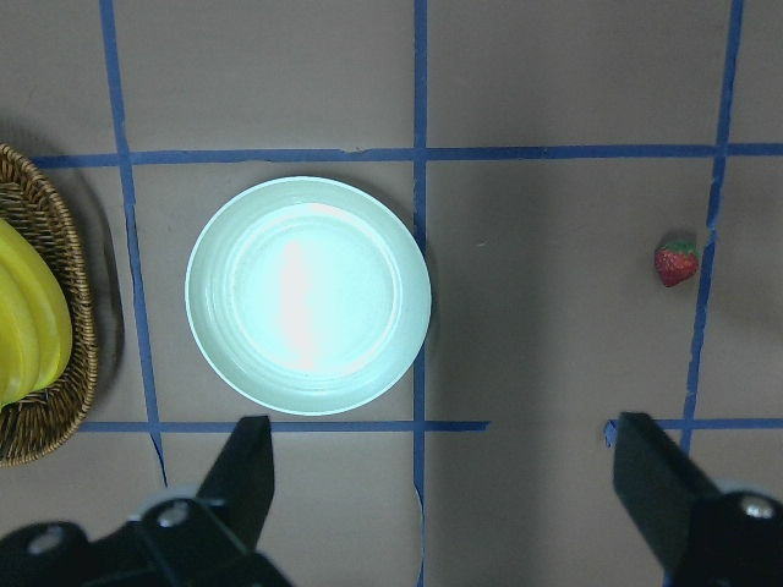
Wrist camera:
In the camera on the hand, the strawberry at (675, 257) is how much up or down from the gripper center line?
up by 0.005 m

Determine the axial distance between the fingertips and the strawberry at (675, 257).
0.297 m

